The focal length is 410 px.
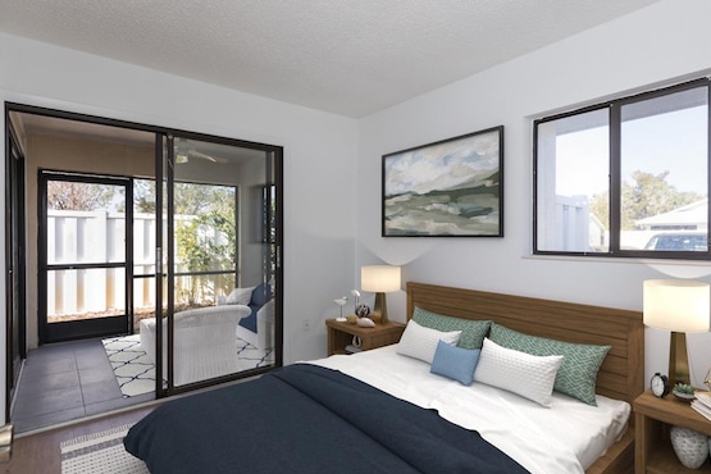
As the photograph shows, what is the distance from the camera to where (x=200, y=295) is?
11.7 feet

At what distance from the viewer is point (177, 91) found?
335 cm

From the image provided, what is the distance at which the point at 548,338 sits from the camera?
8.96ft

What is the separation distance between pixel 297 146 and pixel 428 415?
293 cm

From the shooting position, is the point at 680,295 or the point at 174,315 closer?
the point at 680,295

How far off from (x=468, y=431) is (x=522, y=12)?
235 centimetres

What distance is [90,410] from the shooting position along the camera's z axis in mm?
3127

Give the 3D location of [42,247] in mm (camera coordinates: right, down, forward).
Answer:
(-3926, 138, 4964)

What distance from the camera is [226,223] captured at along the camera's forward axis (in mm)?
3724

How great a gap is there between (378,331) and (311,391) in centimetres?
142

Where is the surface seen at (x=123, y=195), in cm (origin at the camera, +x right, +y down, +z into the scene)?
(-327, -58, 561)

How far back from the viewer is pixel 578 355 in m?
2.39

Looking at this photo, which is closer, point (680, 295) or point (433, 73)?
point (680, 295)

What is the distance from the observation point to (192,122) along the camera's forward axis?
3422mm

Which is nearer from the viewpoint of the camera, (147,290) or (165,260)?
(165,260)

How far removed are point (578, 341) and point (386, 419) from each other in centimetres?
148

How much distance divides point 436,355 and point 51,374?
12.5 feet

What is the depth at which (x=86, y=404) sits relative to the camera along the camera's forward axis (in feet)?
10.7

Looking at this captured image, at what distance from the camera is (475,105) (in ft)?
10.9

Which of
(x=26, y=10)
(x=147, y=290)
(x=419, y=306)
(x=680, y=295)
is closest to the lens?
(x=680, y=295)

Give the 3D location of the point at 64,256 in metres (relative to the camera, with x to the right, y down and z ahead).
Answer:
(-3.81, 0.26, 5.18)

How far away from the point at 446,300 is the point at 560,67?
1895 mm

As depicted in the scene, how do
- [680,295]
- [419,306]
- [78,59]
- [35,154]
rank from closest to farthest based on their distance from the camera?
[680,295] < [78,59] < [419,306] < [35,154]
